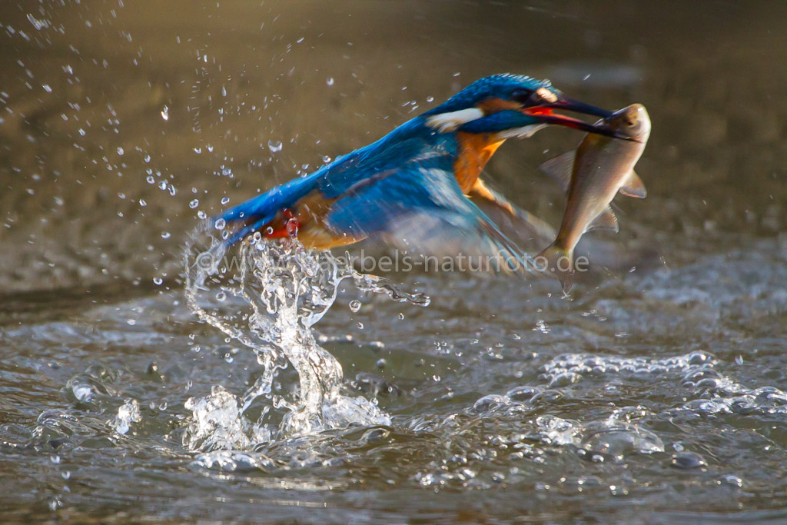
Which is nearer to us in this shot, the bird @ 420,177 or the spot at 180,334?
the bird @ 420,177

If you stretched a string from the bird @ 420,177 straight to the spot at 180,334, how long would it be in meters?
0.235 meters

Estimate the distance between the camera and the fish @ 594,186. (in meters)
0.536 meters

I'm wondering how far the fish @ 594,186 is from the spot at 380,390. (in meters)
0.145 meters

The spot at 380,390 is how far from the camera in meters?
0.614 meters

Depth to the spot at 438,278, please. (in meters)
0.798 meters

